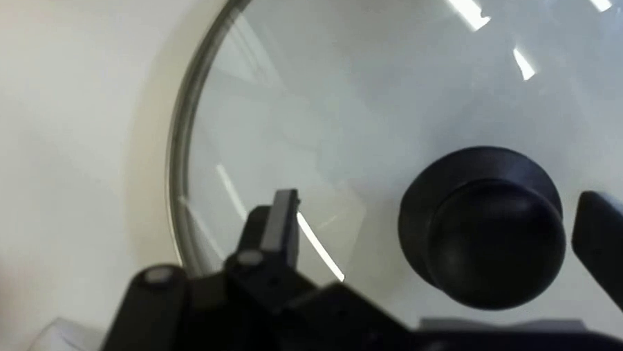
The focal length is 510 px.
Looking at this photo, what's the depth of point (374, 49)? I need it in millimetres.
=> 201
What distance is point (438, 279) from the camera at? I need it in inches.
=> 6.9
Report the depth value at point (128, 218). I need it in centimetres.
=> 23.2
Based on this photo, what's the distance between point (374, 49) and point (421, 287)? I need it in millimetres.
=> 108
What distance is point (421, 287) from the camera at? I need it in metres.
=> 0.230
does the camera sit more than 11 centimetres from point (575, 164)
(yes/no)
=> Yes
